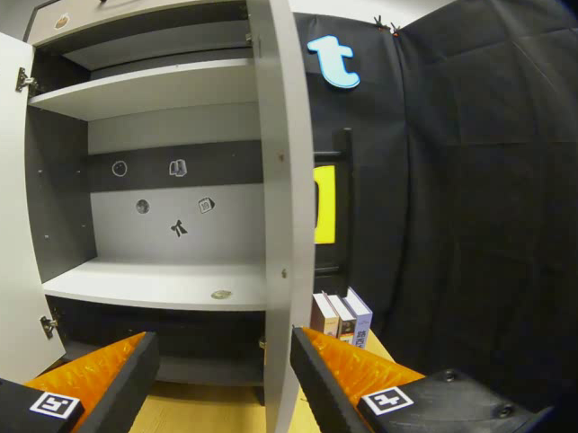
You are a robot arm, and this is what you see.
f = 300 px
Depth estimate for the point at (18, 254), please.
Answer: 0.358m.
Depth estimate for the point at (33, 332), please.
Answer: 0.364m.
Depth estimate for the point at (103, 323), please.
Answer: 0.633m.
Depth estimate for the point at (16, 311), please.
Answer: 0.327m.
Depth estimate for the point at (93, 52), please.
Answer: 0.468m.
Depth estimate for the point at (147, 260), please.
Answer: 0.690m.
